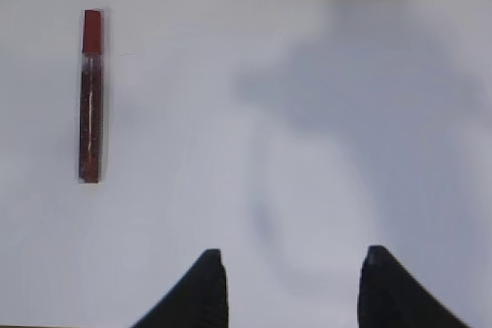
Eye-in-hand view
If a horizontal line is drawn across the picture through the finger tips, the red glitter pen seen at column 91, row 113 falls above it.
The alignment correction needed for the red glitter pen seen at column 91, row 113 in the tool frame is 14.5cm to the left and 4.6cm down.
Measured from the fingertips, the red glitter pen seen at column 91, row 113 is 29.2cm away.
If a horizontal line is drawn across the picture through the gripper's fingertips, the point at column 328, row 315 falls below it.
